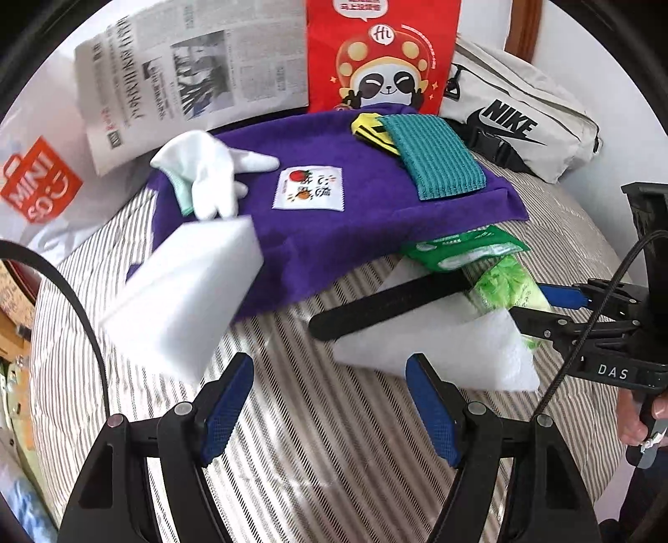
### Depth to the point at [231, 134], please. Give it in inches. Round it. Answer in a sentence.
The point at [231, 134] sits 10 in from the camera.

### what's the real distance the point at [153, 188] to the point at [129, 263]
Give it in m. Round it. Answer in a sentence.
The vector from the point at [153, 188] to the point at [129, 263] has a length of 0.09 m.

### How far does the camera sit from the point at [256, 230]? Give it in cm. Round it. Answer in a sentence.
The range from the camera to the point at [256, 230] is 20 cm.

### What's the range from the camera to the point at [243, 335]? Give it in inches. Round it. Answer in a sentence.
Measured from the camera, the point at [243, 335] is 6 in away.

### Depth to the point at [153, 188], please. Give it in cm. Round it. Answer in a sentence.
The range from the camera to the point at [153, 188] is 22 cm.

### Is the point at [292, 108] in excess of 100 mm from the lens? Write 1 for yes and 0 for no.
1

